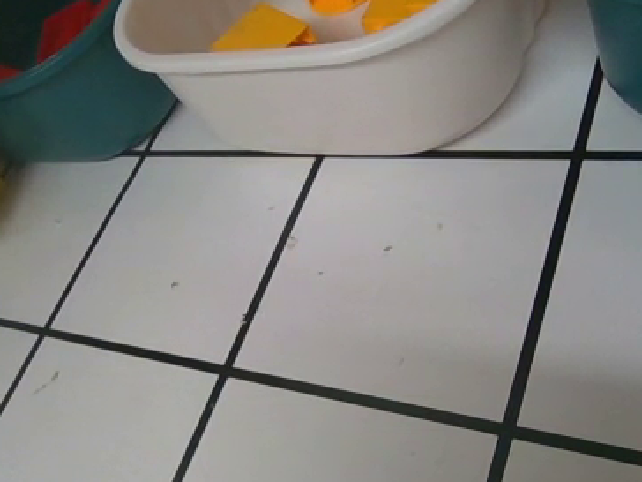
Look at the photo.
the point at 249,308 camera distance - 0.257 m.
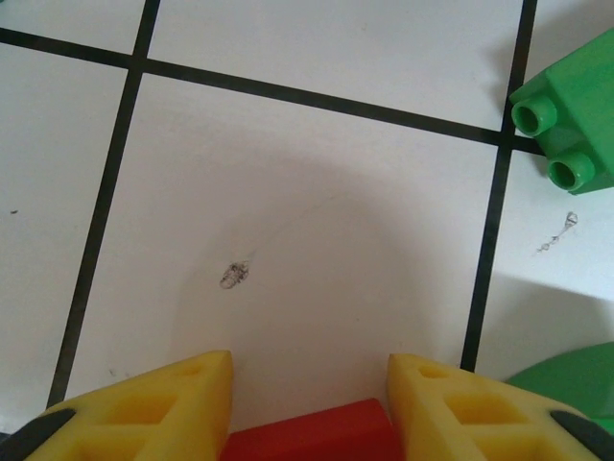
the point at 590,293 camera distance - 0.098 m.
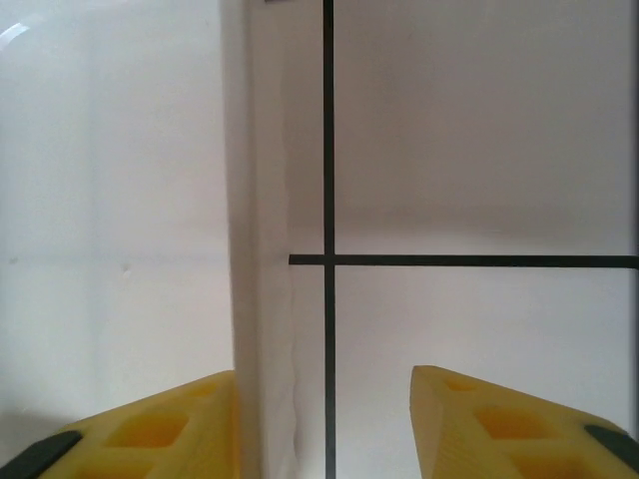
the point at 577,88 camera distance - 0.125 m.
